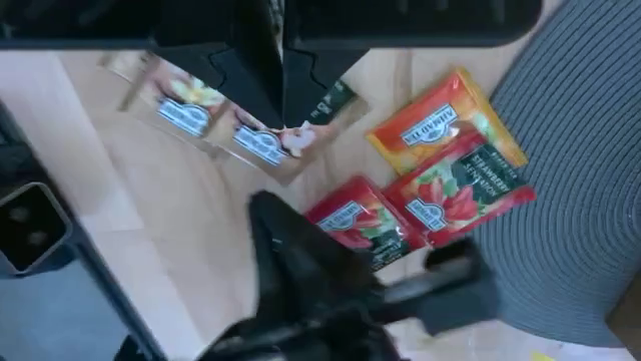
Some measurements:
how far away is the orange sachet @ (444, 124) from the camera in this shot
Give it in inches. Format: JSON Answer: {"result_in": 7.3}
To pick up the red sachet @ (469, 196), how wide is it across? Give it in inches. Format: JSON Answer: {"result_in": 2.8}
